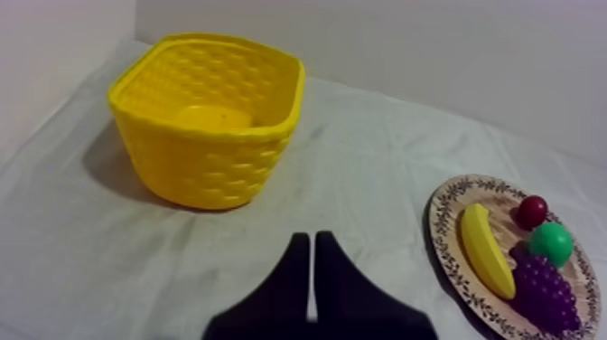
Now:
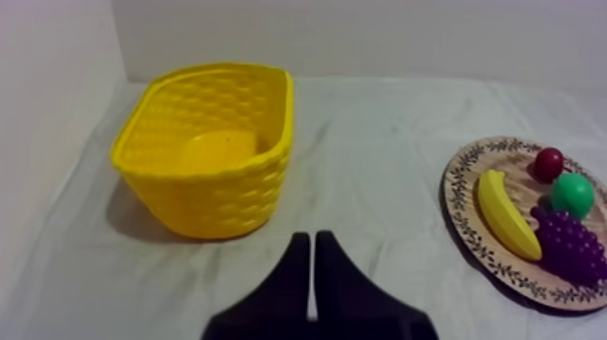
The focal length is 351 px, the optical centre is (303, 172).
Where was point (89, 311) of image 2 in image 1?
[43, 252]
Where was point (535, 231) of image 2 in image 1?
[512, 271]
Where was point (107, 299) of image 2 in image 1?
[64, 244]
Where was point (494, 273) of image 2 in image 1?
[467, 302]
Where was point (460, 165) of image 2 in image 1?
[447, 194]
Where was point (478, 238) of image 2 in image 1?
[456, 265]
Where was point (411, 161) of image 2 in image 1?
[401, 179]
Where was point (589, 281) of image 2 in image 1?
[556, 330]
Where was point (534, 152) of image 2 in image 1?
[519, 198]
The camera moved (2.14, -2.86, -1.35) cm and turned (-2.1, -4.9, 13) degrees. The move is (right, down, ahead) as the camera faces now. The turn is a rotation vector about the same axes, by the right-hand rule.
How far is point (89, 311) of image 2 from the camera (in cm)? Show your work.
In image 1: (43, 252)
Lens distortion: too large to triangulate
Depth ≈ 30.3 cm
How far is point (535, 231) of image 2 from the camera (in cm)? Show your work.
In image 1: (512, 271)
Lens distortion: too large to triangulate
Depth ≈ 35.0 cm
